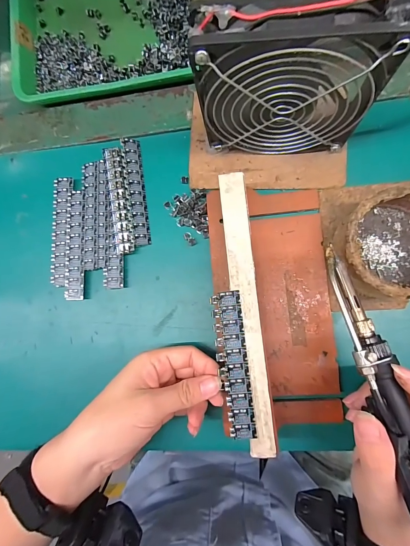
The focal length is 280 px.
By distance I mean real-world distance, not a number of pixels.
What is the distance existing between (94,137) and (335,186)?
24.7 cm

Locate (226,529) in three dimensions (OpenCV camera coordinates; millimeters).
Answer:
(18, 214, 233)

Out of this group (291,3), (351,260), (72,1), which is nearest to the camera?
(291,3)

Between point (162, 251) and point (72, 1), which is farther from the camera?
point (72, 1)

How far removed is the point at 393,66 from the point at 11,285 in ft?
1.194

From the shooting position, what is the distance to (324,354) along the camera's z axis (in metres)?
0.235

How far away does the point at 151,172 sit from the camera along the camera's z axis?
0.280 m

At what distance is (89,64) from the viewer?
0.294 meters

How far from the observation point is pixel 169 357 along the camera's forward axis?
0.225 m

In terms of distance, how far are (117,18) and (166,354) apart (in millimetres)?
357

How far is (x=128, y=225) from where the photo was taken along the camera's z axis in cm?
26.9

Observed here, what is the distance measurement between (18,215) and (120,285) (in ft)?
0.468

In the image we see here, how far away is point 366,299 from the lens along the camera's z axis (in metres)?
0.240

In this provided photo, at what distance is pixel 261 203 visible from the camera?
0.257 metres

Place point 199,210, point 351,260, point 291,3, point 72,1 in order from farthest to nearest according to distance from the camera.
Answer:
point 72,1 → point 199,210 → point 351,260 → point 291,3

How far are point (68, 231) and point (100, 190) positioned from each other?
0.172 feet

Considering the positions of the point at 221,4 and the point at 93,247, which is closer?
the point at 221,4

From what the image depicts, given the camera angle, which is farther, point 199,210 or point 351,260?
point 199,210

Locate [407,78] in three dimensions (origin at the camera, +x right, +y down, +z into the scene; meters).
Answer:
(0.185, -0.177, 0.254)

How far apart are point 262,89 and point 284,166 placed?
0.089m

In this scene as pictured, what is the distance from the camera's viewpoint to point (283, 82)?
177 mm

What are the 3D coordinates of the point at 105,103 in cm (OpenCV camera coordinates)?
(-10.6, -18.1, 29.6)

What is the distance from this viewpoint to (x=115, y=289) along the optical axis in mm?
274
